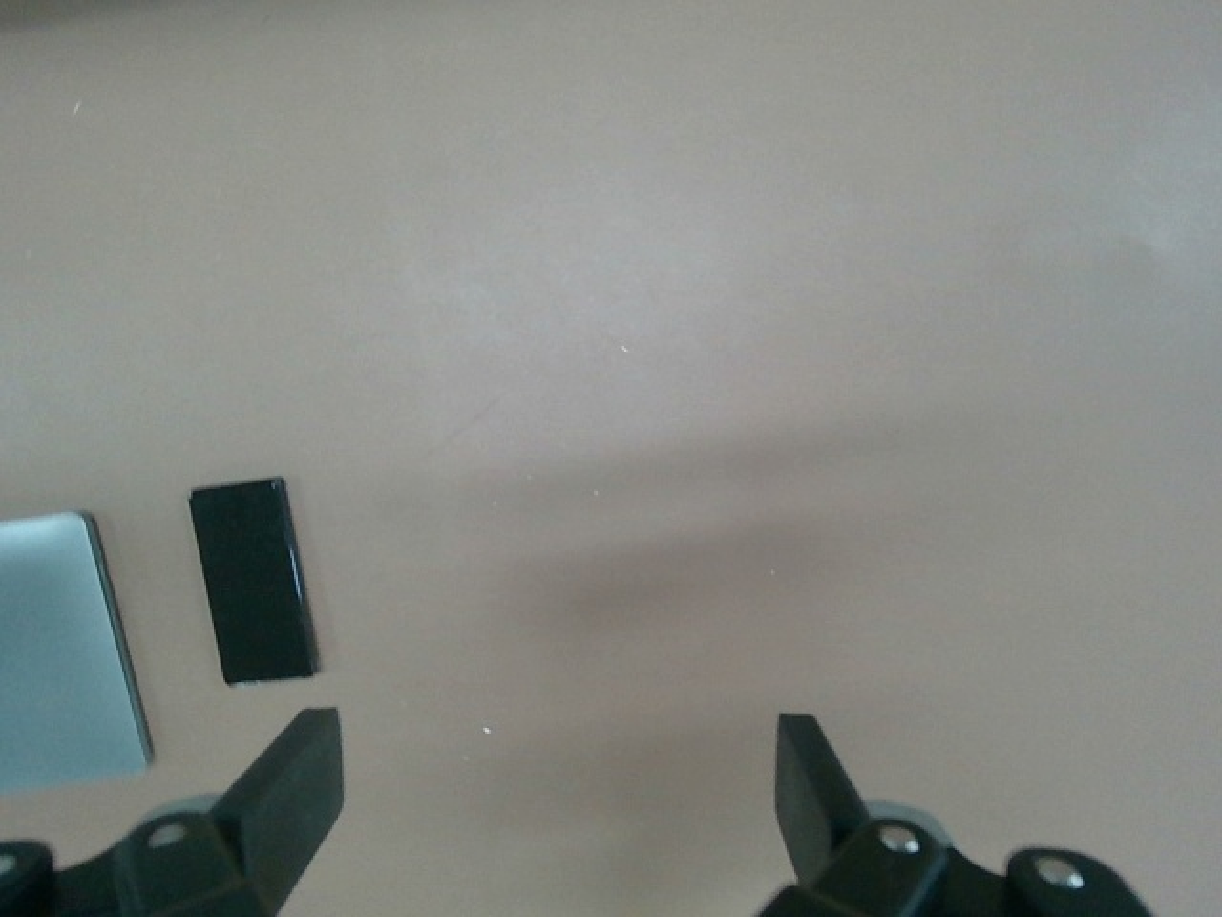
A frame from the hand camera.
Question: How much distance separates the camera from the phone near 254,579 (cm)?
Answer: 56.3

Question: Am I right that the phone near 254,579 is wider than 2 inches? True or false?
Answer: true

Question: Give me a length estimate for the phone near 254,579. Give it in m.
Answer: 0.156

